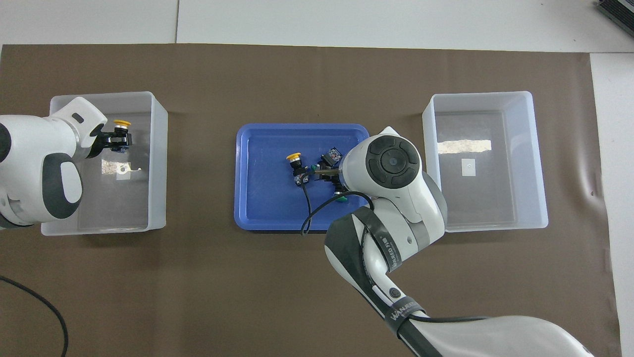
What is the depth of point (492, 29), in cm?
94.8
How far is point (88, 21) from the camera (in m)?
0.940
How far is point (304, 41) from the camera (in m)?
0.934
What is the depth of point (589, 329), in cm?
83.6
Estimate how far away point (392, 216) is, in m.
0.499
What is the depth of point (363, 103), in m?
0.907
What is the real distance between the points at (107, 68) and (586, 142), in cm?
129.9
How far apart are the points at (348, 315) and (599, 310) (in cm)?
62.9
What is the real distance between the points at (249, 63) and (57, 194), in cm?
55.4
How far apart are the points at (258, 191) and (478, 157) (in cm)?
58.1
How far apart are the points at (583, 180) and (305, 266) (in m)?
0.756
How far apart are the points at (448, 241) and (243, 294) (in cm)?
53.1
